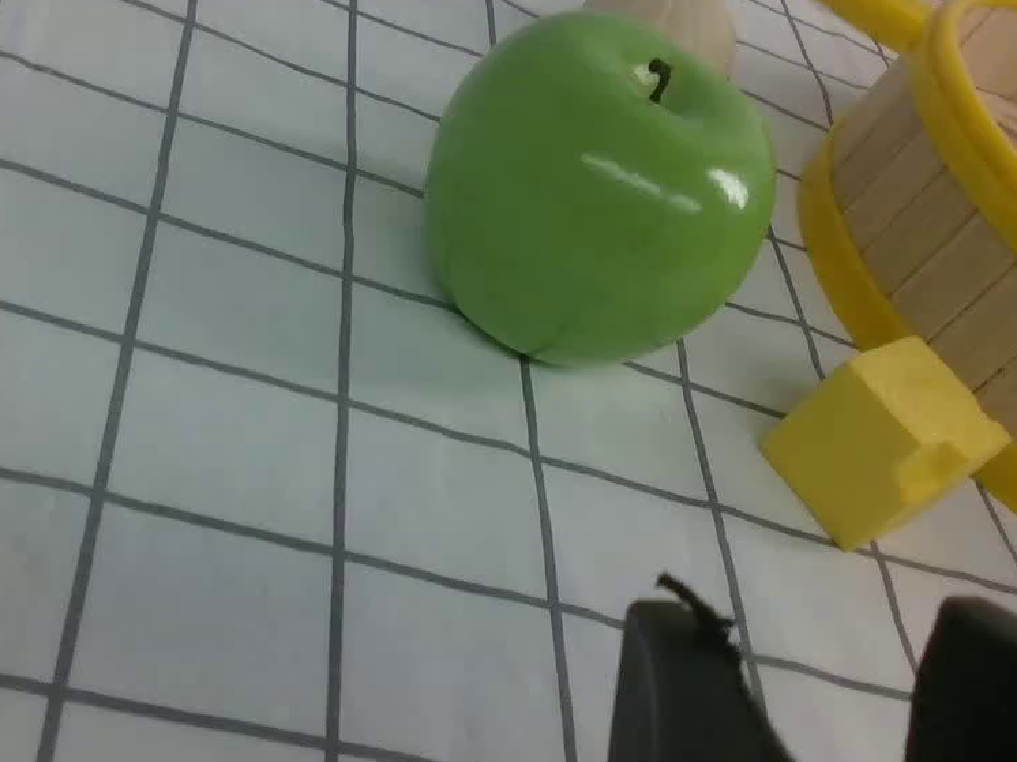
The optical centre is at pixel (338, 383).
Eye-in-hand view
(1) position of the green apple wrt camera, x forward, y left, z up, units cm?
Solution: (25.9, -5.5, 4.7)
